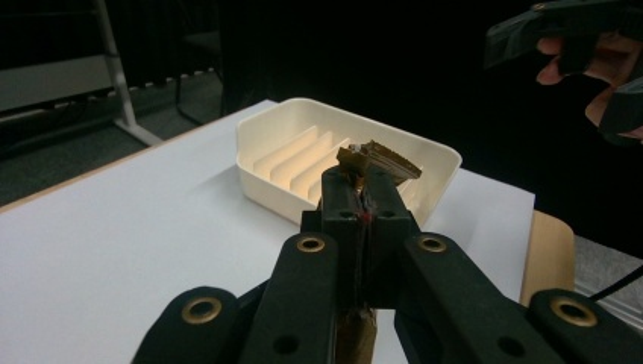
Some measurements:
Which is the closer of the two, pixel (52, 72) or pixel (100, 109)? pixel (52, 72)
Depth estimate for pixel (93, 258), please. approx. 32 centimetres
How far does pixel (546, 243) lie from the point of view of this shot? approx. 43 centimetres
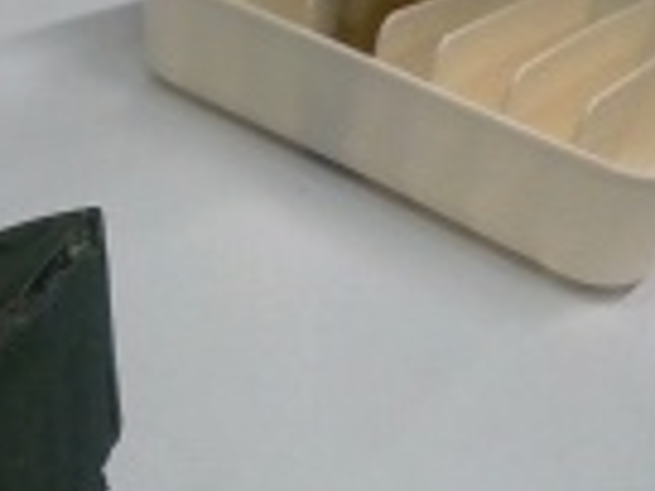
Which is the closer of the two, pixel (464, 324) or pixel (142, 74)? pixel (464, 324)
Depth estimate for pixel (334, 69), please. approx. 35 centimetres
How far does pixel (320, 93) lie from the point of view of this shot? approx. 36 centimetres
